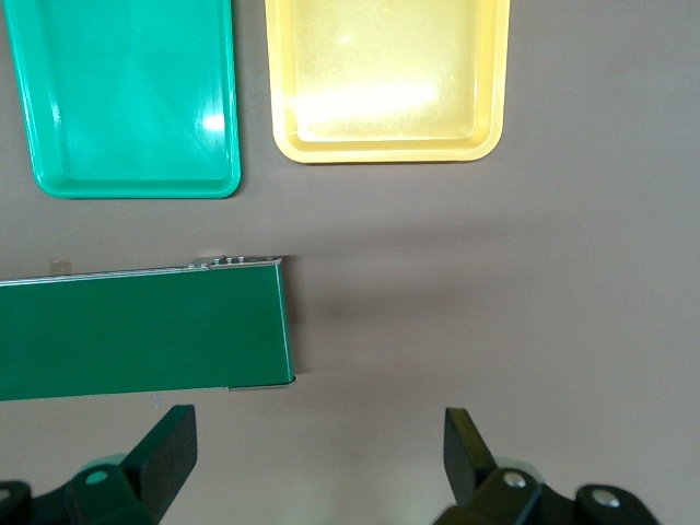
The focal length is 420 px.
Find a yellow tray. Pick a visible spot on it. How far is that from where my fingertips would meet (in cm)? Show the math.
Where the fingertips would meet: at (324, 418), depth ≈ 16.4 cm
Yellow tray: at (380, 81), depth ≈ 50.0 cm
Forward = object depth - fingertip depth = 50.0 - 16.4 = 33.6 cm
Right of the fingertips ≈ 4.3 cm
Down from the fingertips ≈ -27.7 cm
Total distance = √(forward² + right² + down²) = √(33.6² + 4.3² + (-27.7)²) = 43.8 cm
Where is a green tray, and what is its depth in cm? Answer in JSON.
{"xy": [127, 82], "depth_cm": 50.6}
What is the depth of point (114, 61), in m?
0.50
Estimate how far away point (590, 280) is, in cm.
55.6
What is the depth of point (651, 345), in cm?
57.6
